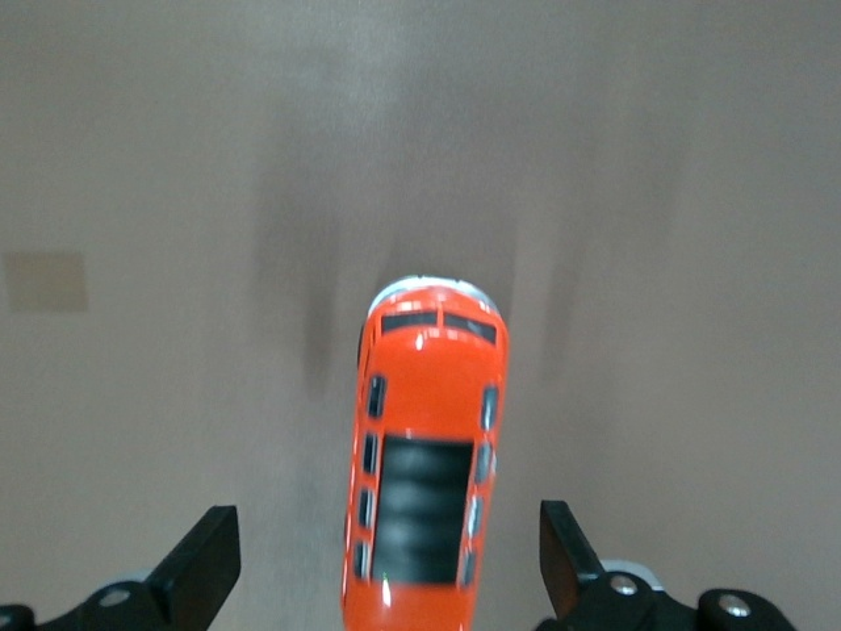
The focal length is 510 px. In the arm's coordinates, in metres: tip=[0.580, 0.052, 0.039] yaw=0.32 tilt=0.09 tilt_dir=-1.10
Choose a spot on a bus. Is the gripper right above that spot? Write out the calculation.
Bus: at (422, 459)
Going straight down, the gripper lands at: (392, 513)
Error right in the image ≈ 0.010 m
Error up in the image ≈ 0.024 m
Image right, in the arm's axes = (cos(yaw), sin(yaw)) = (cos(0.32), sin(0.32)) = (0.949, 0.315)
Image up, in the arm's axes = (-sin(yaw), cos(yaw)) = (-0.315, 0.949)
Move = error right × image right + error up × image up = 0.010 × (0.949, 0.315) + 0.024 × (-0.315, 0.949) = (0.002, 0.026) m
Target = tip + move = (0.580, 0.052) + (0.002, 0.026) = (0.582, 0.078) m
Length of the move = √(0.002² + 0.026²) = 0.026 m
Lined up (within 0.02 m)? 0.026 ≥ 0.02, so no
